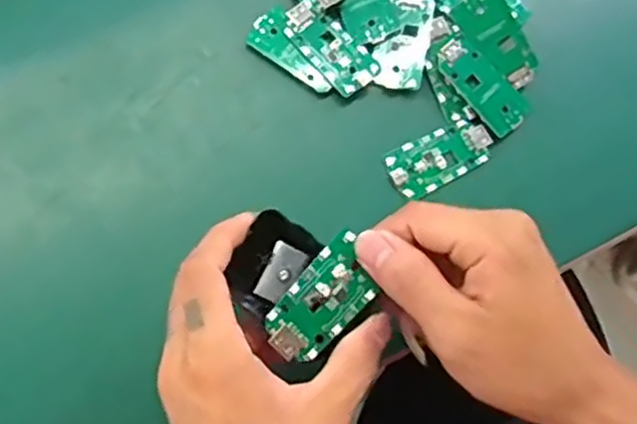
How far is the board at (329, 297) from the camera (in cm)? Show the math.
Edges: (360, 265), (275, 350)
Real span ≈ 5.5 cm
Apparent span = sqrt((360 - 275)^2 + (350 - 265)^2) = 120 px
Focal length ≈ 690 px
Depth = focal length * real span / apparent span = 690 * 5.5 / 120 = 31.6 cm
